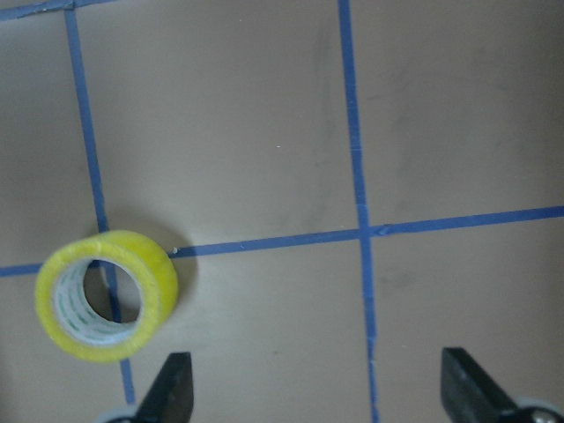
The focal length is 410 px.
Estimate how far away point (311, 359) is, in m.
0.40
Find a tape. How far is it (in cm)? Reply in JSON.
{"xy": [81, 332], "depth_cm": 36.5}
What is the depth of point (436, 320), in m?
0.39
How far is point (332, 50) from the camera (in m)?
0.36
